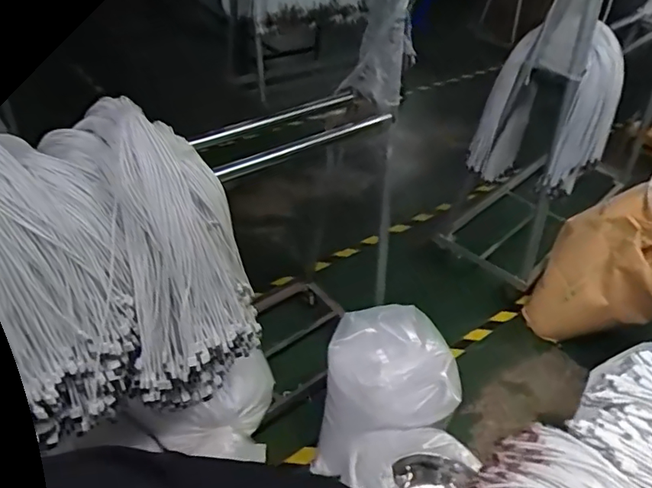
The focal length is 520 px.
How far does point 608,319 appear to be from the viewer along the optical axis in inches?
68.91

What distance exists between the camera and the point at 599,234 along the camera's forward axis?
1756 millimetres

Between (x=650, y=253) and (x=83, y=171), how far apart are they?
1.670 metres

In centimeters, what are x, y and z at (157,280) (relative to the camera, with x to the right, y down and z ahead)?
(-28.6, 6.2, 87.8)

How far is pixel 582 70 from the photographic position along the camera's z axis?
4.758ft

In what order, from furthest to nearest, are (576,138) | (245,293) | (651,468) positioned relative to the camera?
(576,138) → (245,293) → (651,468)

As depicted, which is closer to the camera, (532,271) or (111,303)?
(111,303)

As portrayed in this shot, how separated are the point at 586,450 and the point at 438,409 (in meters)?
0.651

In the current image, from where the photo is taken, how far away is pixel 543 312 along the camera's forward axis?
6.190ft

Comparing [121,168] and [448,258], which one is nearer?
[121,168]

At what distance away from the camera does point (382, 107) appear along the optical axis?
1.298 m

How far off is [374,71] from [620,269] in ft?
3.518

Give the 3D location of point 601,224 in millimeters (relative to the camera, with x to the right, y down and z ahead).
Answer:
(939, -66, 1762)

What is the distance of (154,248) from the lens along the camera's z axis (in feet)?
2.846

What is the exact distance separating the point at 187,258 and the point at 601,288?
1.426 m

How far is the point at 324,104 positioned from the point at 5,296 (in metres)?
0.901

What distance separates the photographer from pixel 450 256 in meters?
2.114

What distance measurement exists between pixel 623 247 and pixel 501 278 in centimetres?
46.5

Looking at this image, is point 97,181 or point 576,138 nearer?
point 97,181

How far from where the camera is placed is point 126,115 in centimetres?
91.5

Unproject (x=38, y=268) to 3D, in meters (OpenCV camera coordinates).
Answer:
(-0.422, 0.036, 0.758)

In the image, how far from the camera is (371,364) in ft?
4.272

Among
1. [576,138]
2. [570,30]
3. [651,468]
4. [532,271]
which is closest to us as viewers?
[651,468]
